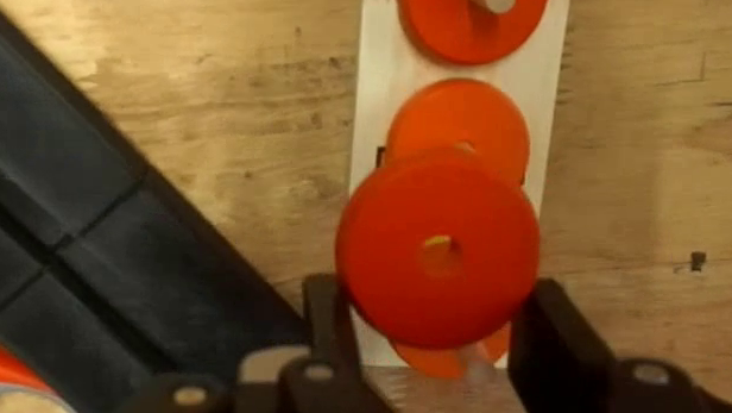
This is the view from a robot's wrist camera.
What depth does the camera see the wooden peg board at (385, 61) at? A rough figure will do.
23 centimetres.

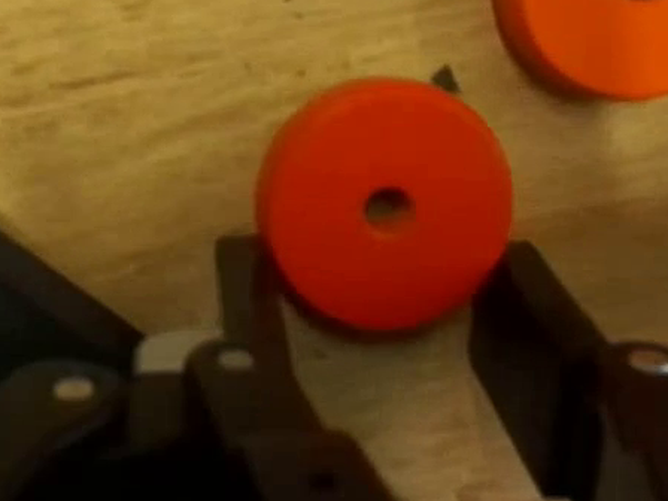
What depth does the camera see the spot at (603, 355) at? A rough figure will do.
14 centimetres.

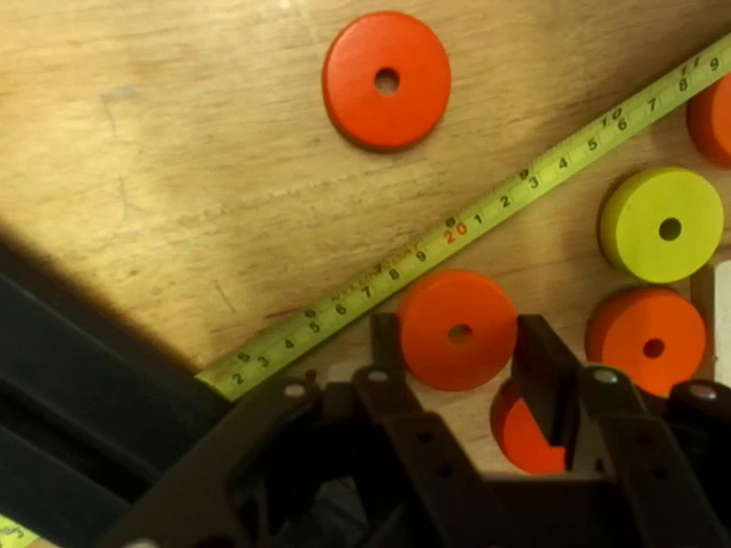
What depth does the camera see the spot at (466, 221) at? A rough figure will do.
17 centimetres.

